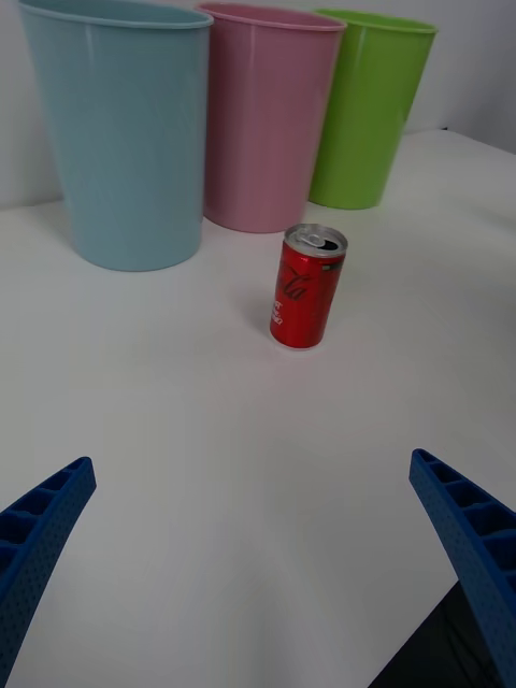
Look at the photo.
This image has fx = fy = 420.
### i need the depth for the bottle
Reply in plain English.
I can't answer that: there isn't a bottle in the photo.

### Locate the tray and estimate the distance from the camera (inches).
The camera can't see the tray from here.

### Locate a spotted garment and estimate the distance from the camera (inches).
I can't find the spotted garment in this picture.

### Depth of the point at (452, 545) from the viewer? Reply in plain English.
Looks like 4.6 inches.

